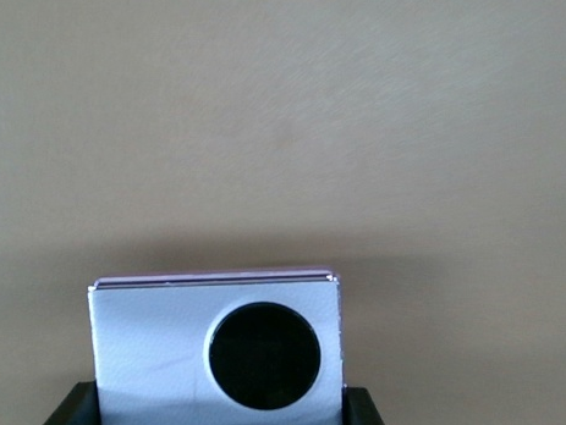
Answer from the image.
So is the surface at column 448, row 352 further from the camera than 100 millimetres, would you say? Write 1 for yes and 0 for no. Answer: 1
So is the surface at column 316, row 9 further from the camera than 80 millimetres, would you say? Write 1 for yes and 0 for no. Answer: 1
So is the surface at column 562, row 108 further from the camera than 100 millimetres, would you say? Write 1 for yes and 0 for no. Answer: 1
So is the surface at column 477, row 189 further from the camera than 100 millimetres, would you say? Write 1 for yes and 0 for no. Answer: 1
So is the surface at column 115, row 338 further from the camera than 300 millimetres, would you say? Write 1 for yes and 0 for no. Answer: 0
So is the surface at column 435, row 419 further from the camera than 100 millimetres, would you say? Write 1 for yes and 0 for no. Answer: 1
